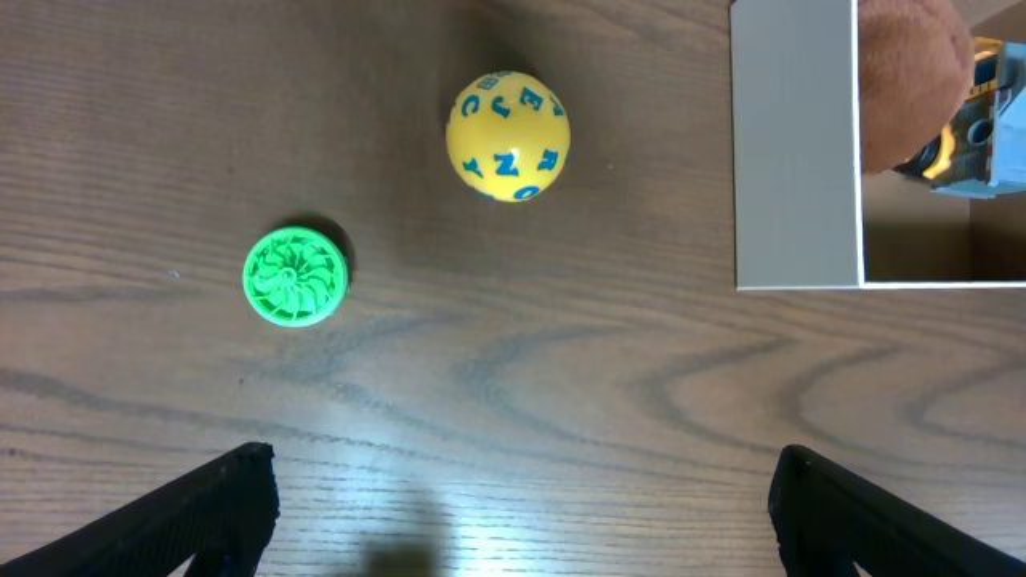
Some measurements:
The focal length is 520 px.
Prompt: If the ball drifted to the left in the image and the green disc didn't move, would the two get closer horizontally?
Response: yes

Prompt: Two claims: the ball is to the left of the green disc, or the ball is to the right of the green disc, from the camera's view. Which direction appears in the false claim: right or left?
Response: left

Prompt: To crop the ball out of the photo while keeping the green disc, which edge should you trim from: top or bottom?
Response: top

